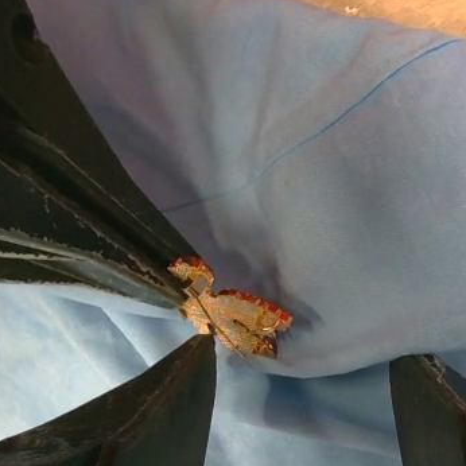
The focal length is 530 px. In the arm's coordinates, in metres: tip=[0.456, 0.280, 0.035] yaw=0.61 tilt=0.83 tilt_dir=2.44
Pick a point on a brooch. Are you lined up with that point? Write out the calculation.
Brooch: at (230, 313)
Where the gripper would land if it went straight down: (305, 344)
Gap right in the image ~ -0.020 m
Gap up in the image ~ 0.009 m
Image right, in the arm's axes = (cos(yaw), sin(yaw)) = (cos(0.61), sin(0.61)) = (0.820, 0.573)
Image up, in the arm's axes = (-sin(yaw), cos(yaw)) = (-0.573, 0.820)
Move = gap right * image right + gap up * image up = -0.020 * (0.820, 0.573) + 0.009 * (-0.573, 0.820) = (-0.022, -0.004) m
New position = tip + move = (0.456, 0.280) + (-0.022, -0.004) = (0.434, 0.276) m
Length of the move = sqrt((-0.022)**2 + (-0.004)**2) = 0.022 m
Lined up (within 0.02 m)? 0.022 >= 0.02, so no
